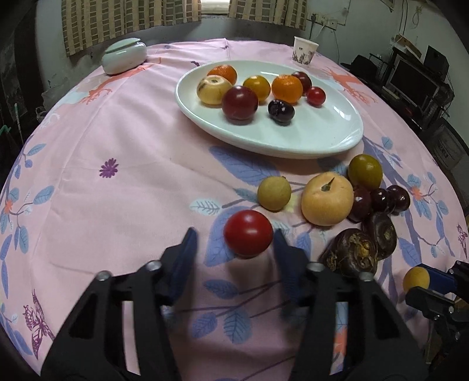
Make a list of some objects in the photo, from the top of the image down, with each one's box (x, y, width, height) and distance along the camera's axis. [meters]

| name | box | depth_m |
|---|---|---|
| white paper cup | [292, 36, 27, 29] | 0.356 |
| white ceramic jar | [102, 38, 45, 37] | 0.307 |
| white oval plate | [175, 60, 188, 99] | 0.210 |
| dark red grape | [292, 71, 20, 25] | 0.236 |
| dark red grape | [222, 85, 37, 35] | 0.173 |
| red cherry tomato | [306, 86, 20, 21] | 0.227 |
| dark red grape | [268, 99, 27, 24] | 0.187 |
| pale yellow apple | [301, 172, 53, 54] | 0.115 |
| dark red grape | [348, 187, 23, 36] | 0.128 |
| dark red grape | [370, 188, 19, 24] | 0.127 |
| red cherry tomato | [223, 210, 50, 48] | 0.102 |
| brown water chestnut | [362, 212, 35, 48] | 0.113 |
| brown water chestnut | [321, 228, 57, 47] | 0.097 |

